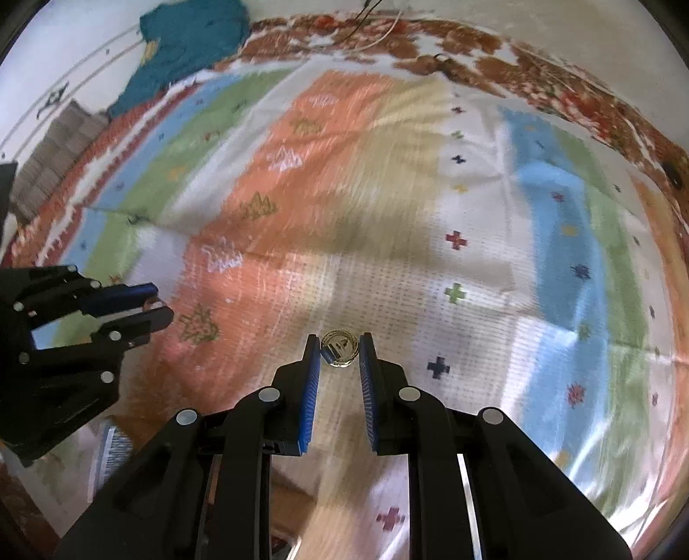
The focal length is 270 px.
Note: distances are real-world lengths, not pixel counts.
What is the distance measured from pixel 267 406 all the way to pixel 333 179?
0.759ft

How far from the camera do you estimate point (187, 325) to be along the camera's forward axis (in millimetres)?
199

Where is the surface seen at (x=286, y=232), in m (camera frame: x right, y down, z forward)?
(-0.050, -0.041, 0.229)

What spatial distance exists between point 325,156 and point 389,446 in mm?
278

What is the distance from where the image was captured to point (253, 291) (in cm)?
21.0

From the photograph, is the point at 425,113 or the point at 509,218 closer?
the point at 509,218

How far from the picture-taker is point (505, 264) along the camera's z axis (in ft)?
0.675

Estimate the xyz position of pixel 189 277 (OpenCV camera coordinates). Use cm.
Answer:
(-13.9, -0.3, 21.6)

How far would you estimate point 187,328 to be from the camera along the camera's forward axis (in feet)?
0.649

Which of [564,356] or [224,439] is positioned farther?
[564,356]

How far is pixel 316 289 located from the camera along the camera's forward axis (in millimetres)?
206

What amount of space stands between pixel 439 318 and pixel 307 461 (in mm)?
140

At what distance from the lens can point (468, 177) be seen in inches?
9.89

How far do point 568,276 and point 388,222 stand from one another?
0.186 m

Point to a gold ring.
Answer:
(340,349)

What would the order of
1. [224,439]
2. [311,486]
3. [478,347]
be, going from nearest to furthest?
[224,439], [311,486], [478,347]

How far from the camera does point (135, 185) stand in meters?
0.282

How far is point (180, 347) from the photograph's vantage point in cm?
19.0
